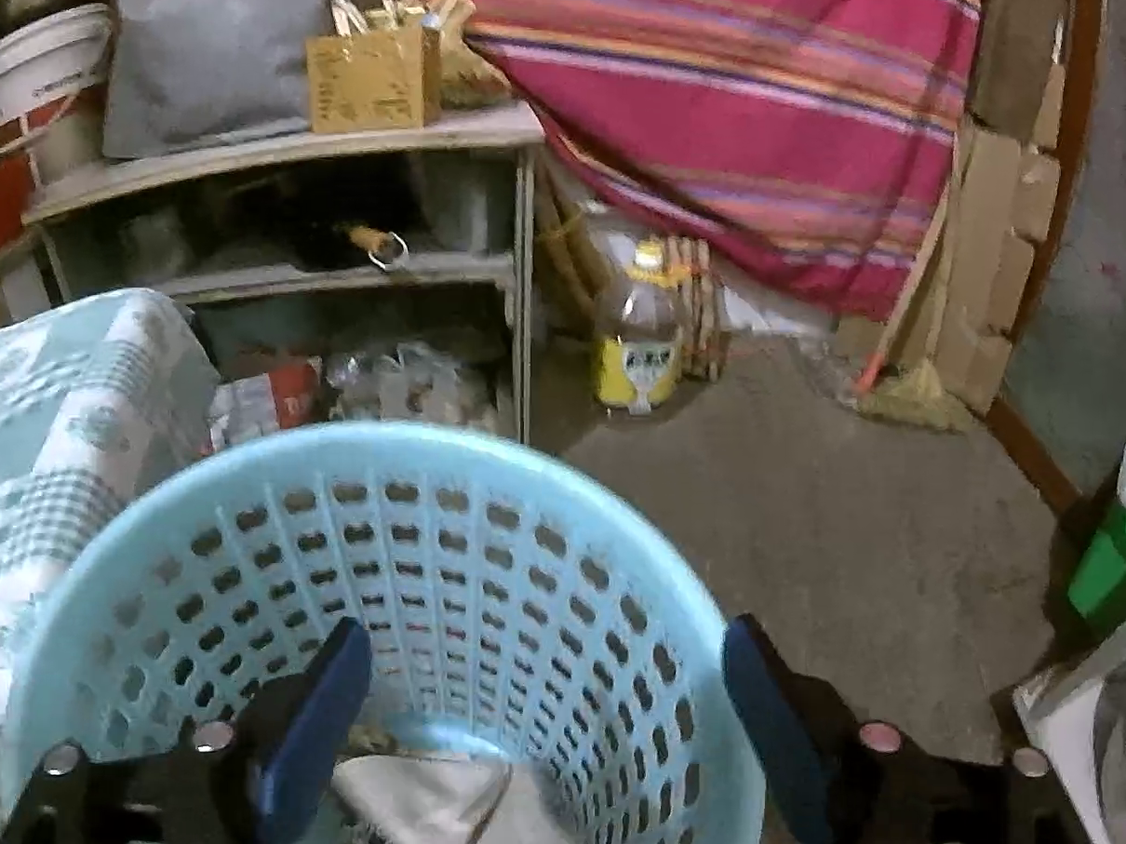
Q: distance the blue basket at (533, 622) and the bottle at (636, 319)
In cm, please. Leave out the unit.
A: 78.9
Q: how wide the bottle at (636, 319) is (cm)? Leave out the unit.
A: 15.5
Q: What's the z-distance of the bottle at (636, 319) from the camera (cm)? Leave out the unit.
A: 96.4
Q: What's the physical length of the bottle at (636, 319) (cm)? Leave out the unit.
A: 31.0
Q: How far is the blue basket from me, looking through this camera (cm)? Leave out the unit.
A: 26.7
